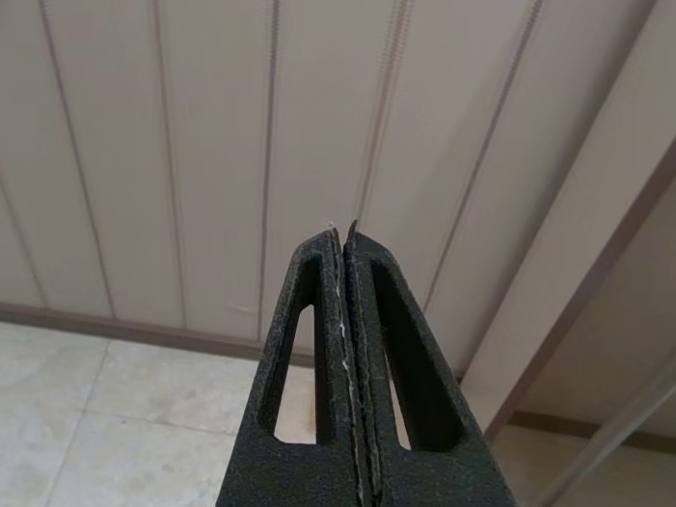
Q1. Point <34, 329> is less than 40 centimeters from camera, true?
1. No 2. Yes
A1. 1. No

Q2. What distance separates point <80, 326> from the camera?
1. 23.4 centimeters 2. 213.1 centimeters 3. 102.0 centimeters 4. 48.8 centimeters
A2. 3. 102.0 centimeters

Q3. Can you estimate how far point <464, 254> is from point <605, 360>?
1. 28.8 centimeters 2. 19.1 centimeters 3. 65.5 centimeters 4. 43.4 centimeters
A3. 1. 28.8 centimeters

